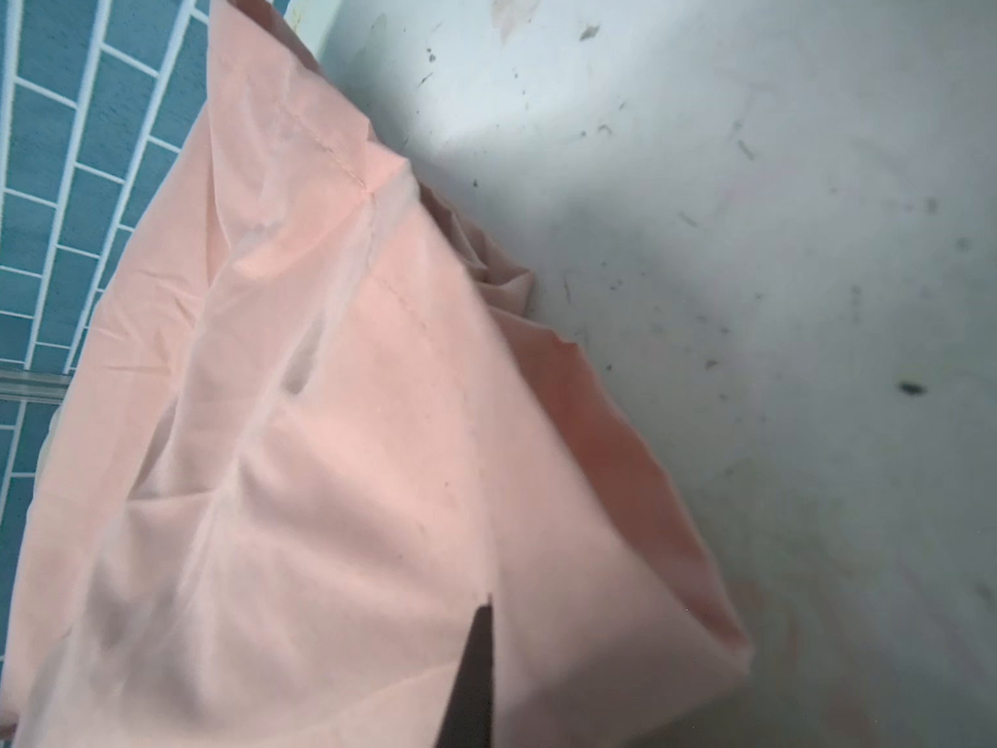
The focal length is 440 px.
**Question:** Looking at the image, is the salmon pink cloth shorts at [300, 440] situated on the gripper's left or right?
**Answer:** left

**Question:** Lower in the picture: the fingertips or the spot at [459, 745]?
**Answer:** the spot at [459, 745]

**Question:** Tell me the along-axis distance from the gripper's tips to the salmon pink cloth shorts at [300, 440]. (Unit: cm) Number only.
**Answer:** 5

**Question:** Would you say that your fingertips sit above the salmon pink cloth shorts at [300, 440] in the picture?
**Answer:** no

